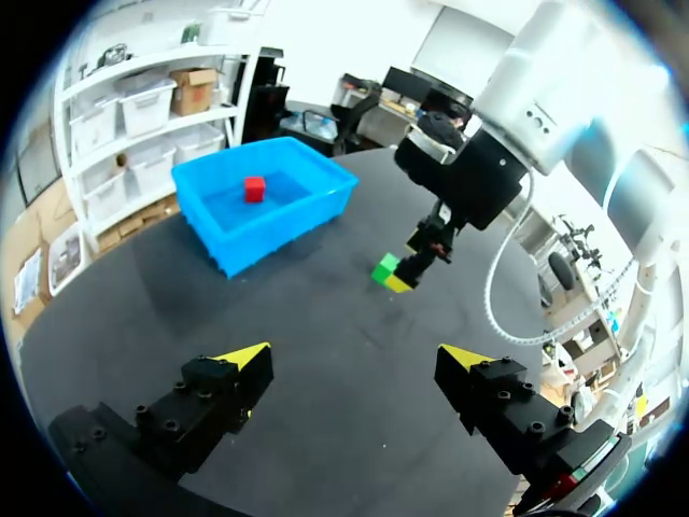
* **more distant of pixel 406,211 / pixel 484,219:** Pixel 406,211
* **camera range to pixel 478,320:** 34.2 centimeters
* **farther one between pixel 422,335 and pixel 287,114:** Pixel 287,114
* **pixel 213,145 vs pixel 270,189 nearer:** Pixel 270,189
